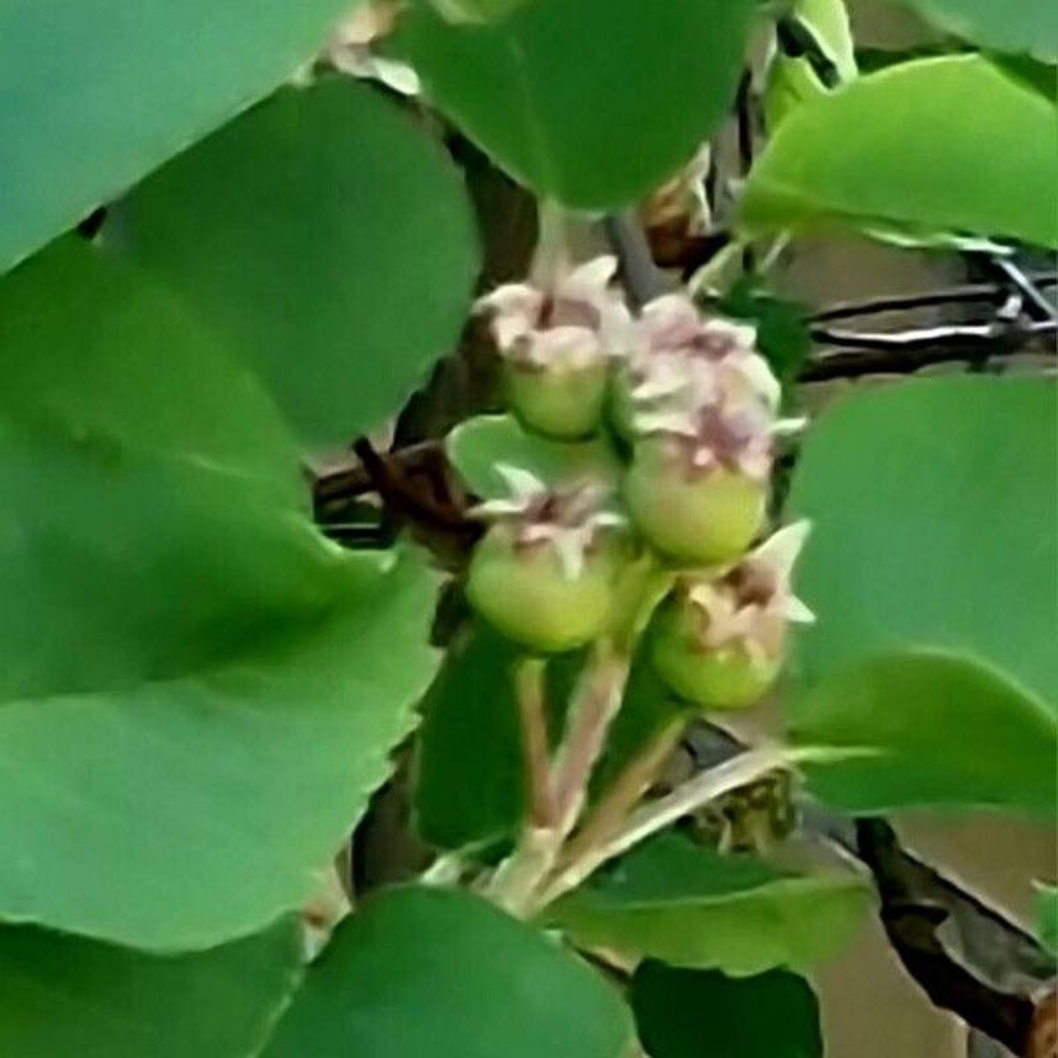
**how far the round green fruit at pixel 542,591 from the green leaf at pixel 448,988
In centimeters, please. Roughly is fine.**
2

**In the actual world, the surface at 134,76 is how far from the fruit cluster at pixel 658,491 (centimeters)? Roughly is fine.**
3

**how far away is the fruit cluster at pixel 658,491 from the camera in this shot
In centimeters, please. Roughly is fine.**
19

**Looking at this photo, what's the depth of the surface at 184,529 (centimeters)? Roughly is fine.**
18

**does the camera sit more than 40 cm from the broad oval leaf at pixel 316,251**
No

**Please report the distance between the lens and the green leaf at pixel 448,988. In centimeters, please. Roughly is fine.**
19

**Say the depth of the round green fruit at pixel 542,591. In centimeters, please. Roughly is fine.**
19

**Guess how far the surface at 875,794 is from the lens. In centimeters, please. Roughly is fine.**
20

